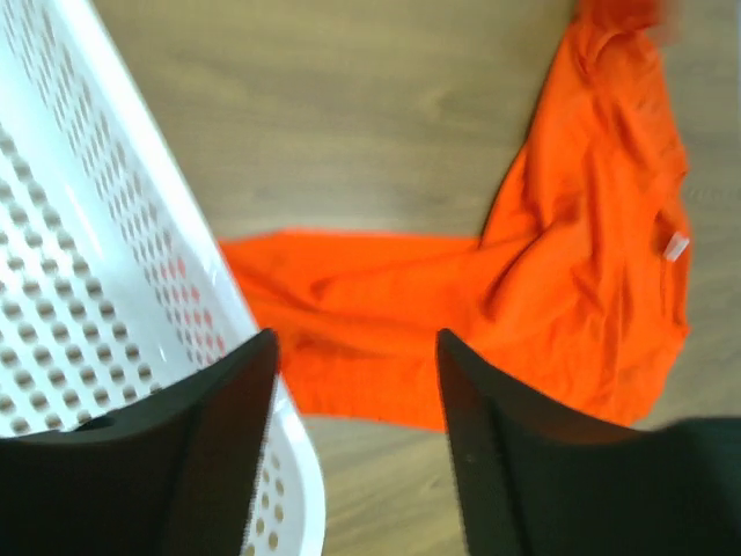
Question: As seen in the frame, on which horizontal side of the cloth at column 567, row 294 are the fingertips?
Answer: left

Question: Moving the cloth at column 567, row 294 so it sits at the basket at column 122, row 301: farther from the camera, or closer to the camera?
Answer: closer

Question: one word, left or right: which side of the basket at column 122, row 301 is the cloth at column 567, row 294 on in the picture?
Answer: right

